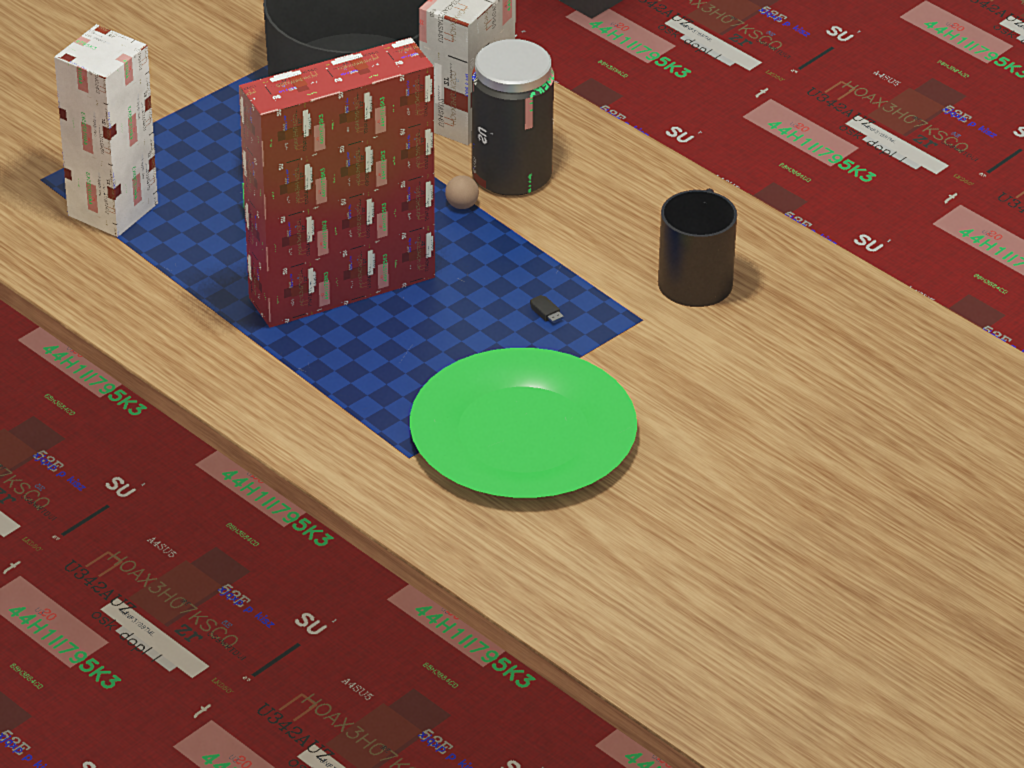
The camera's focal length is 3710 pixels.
Determine whether the plate located at (523, 422) is positioned at a distance of less than 20 ft from the camera. Return a boolean.
=> true
distance camera the box located at (106, 129)
=> approximately 12.7 ft
Depth to the mug located at (697, 248), please.
=> approximately 12.6 ft
How far apart are the mug located at (697, 248) and the surface at (111, 138) in real space, point to point?
=> approximately 2.0 ft
What depth does the camera see the surface at (345, 211) at?
=> approximately 12.5 ft
How far does the camera sit from the surface at (423, 258)?
=> approximately 12.8 ft
how much further is the surface at (139, 720) than the surface at (947, 512) from the cam
=> approximately 2.1 ft
